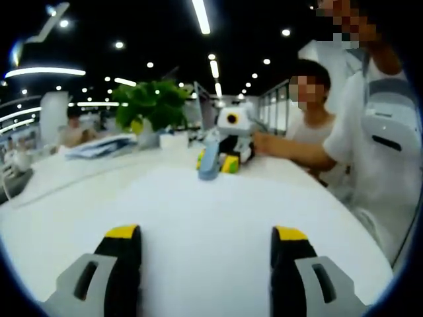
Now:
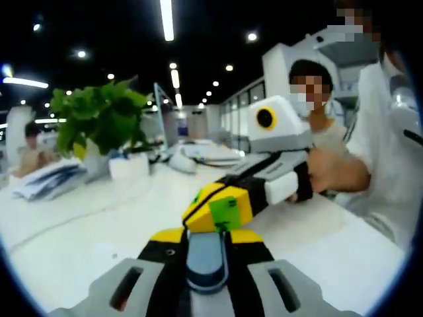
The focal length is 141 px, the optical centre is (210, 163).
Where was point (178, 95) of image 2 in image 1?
[217, 84]
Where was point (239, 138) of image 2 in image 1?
[276, 131]
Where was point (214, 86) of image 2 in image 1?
[253, 78]
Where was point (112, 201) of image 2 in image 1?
[162, 157]
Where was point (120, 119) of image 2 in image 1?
[169, 108]
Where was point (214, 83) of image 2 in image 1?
[253, 75]
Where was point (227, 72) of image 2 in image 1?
[265, 66]
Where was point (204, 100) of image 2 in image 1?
[244, 90]
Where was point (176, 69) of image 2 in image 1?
[214, 59]
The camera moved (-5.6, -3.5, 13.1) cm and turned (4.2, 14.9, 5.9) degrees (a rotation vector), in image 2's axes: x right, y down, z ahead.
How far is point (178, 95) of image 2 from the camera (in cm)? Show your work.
Same point in image 1: (217, 84)
Lens distortion: too large to triangulate
Depth by eye ≈ 529.1 cm
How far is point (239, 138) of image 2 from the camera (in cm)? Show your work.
Same point in image 1: (276, 131)
Lens distortion: too large to triangulate
Depth by eye ≈ 488.0 cm
